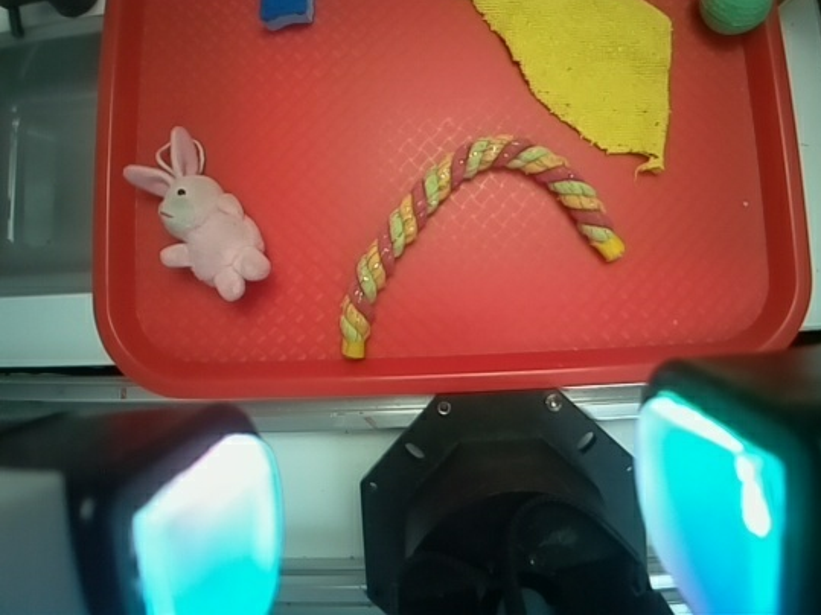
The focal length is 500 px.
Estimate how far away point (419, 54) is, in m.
0.294
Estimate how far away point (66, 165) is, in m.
0.291
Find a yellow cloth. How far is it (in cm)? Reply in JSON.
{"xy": [587, 43], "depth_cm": 29.1}
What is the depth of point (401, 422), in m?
0.278
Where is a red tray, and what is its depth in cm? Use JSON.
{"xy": [320, 119], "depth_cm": 29.2}
